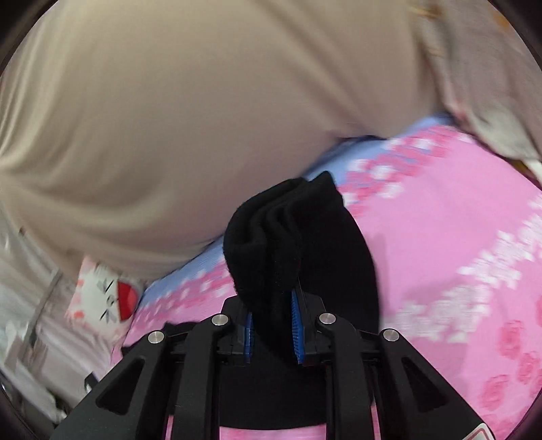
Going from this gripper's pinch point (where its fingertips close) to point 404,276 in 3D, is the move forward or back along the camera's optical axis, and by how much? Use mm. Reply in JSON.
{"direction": "forward", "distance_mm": 65}

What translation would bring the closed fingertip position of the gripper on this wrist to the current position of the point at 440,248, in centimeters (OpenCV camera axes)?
(18.7, -1.6, 5.0)

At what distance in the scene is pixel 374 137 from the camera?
1.222 feet

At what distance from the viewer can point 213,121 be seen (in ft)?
1.046

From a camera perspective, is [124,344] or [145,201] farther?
[124,344]

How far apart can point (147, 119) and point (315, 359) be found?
40.3 centimetres

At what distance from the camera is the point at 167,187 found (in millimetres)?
394

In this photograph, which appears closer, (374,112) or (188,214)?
(374,112)

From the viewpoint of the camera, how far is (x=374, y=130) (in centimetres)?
35.4

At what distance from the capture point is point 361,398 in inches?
1.59

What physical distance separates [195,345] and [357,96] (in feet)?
1.341

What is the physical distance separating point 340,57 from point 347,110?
0.350ft

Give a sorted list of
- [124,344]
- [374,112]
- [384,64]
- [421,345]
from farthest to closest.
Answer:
[124,344]
[374,112]
[384,64]
[421,345]

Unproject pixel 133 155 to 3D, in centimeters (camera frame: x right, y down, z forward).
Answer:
(-26.9, -14.4, 32.9)

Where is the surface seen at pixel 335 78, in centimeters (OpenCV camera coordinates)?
(10.9, -25.8, 28.1)

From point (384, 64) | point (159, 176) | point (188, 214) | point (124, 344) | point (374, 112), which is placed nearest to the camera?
point (384, 64)

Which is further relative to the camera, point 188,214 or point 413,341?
point 188,214

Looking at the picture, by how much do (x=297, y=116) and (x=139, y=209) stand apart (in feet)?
1.315

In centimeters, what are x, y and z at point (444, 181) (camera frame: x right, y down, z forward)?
(24.1, -6.7, 21.5)

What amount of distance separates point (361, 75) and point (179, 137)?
34.0 centimetres

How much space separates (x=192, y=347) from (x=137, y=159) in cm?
40.3

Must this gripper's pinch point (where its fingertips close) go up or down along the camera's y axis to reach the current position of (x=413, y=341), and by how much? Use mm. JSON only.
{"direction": "down", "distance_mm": 68}

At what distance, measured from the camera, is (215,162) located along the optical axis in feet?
1.232

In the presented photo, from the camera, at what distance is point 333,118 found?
352 millimetres

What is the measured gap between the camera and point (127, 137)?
11.86 inches

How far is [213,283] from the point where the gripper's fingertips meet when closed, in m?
0.374

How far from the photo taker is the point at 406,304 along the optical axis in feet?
0.568
